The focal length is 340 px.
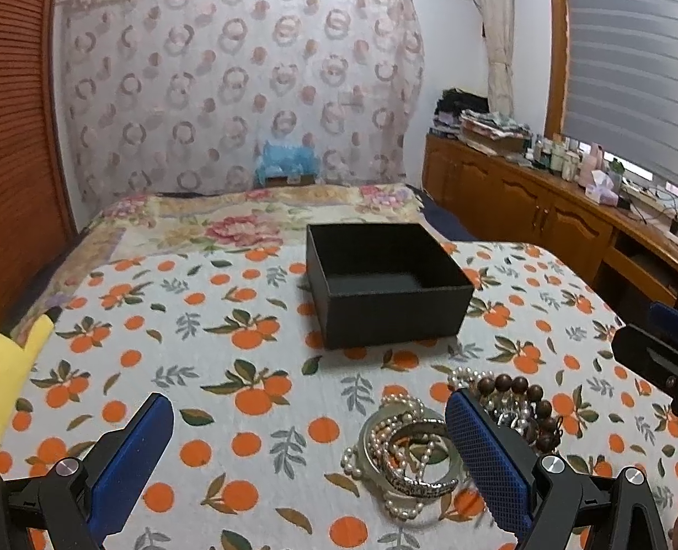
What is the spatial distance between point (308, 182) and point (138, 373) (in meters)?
1.87

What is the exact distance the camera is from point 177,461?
0.572ft

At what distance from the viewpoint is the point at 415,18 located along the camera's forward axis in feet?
5.72

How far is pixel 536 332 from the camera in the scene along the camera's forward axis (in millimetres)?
314

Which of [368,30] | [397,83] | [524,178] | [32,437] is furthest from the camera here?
[397,83]

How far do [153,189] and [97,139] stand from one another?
52.2 centimetres

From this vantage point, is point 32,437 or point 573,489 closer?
point 573,489

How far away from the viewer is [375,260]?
1.231 ft

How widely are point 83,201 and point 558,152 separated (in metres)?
2.89

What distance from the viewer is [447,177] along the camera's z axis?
211.0cm

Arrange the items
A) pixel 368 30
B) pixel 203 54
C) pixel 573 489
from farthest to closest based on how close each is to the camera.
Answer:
pixel 368 30, pixel 203 54, pixel 573 489

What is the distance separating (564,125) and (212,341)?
219.5cm

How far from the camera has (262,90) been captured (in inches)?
71.53

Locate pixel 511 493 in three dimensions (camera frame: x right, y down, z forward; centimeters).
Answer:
(4.3, 5.1, 6.1)

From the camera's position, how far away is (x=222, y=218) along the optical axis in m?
1.23

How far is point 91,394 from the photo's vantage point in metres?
0.20

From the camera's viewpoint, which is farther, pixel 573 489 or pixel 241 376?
pixel 241 376

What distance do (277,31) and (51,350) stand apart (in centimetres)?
209.1

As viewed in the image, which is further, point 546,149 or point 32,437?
point 546,149

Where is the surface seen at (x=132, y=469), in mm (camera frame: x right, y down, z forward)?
(-55, 52, 68)

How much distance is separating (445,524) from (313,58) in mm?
2217

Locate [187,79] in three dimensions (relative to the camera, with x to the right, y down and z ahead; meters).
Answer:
(-0.861, -1.182, 1.624)

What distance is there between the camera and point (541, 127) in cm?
168.3
